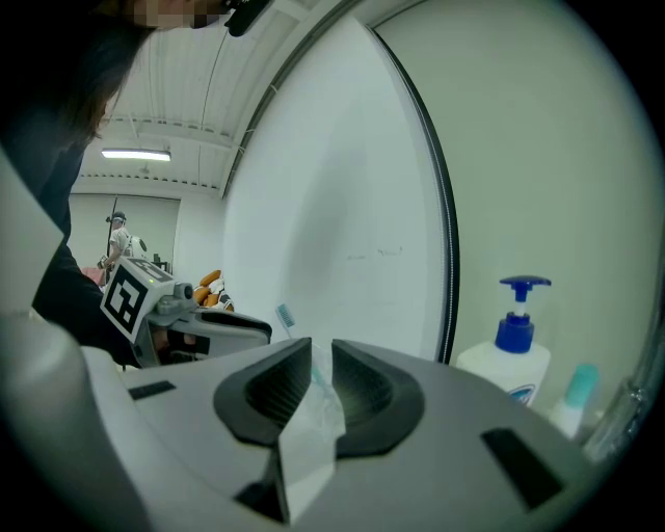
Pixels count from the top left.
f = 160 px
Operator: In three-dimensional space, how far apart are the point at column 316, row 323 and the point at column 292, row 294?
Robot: roughly 137 mm
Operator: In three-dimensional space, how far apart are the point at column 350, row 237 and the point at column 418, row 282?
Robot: roughly 150 mm
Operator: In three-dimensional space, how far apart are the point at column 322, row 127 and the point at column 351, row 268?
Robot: roughly 440 mm
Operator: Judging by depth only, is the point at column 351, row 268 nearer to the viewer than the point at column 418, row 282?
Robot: no
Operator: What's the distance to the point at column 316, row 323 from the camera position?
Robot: roughly 377 mm
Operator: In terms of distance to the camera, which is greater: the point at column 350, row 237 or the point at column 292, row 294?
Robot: the point at column 292, row 294
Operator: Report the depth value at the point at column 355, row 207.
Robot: roughly 291 mm
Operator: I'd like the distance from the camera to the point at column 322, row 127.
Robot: roughly 388 mm
